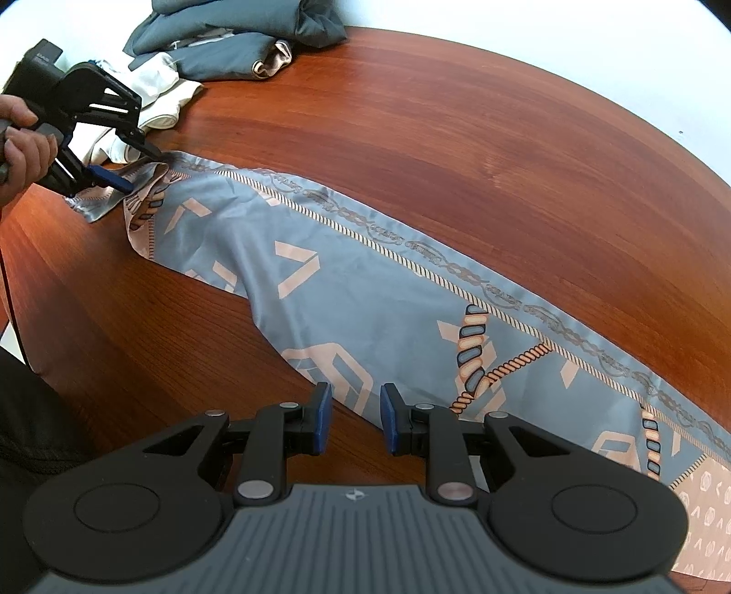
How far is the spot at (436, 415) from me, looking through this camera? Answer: The estimated depth of the spot at (436, 415) from the camera is 0.092m.
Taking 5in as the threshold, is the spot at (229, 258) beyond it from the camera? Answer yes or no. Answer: yes
